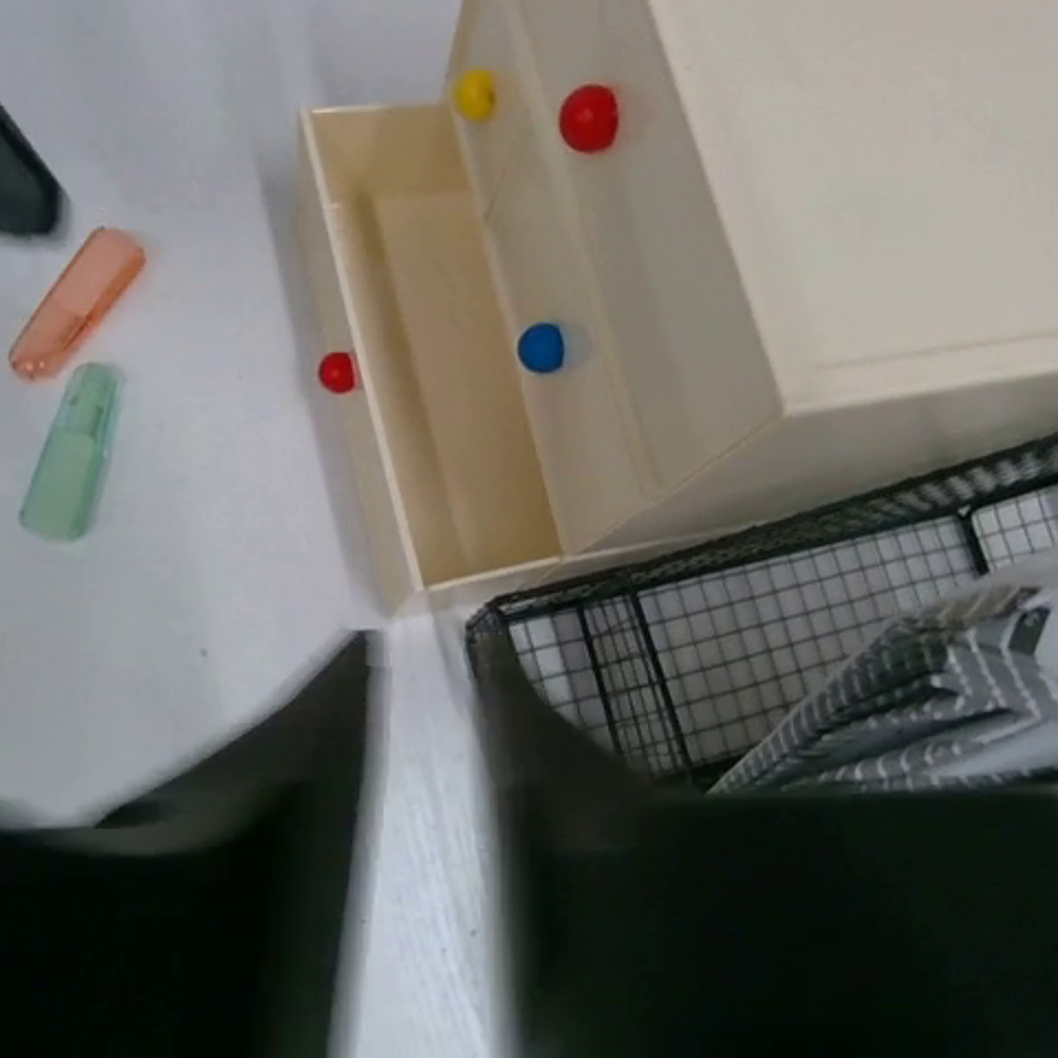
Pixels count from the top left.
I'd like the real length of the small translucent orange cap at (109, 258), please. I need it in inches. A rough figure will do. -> 3
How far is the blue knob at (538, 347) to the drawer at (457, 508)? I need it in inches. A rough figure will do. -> 5
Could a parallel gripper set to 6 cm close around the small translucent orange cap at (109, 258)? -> yep
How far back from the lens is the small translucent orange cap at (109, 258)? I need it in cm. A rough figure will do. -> 41
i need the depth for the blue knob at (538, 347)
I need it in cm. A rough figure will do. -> 32
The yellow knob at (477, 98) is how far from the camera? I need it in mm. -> 345
